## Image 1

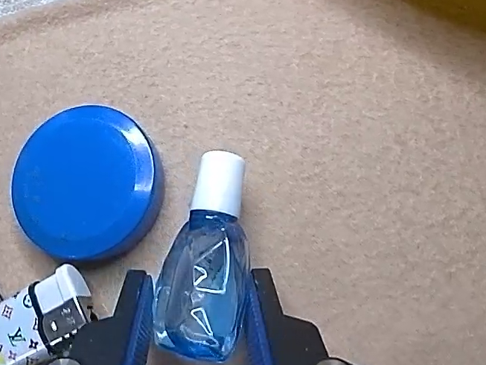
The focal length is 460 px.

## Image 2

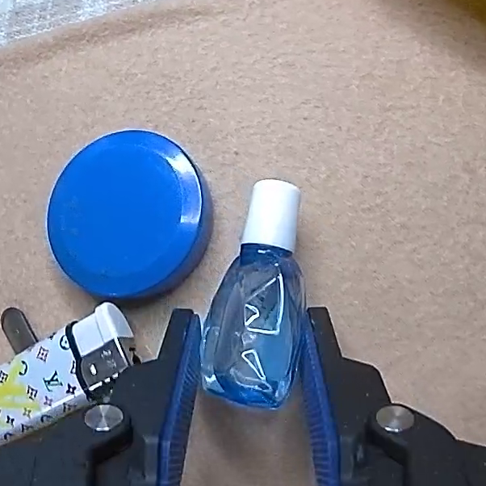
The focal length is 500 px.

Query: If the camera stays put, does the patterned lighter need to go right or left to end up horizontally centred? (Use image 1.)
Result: Right
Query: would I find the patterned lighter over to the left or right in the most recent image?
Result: Left
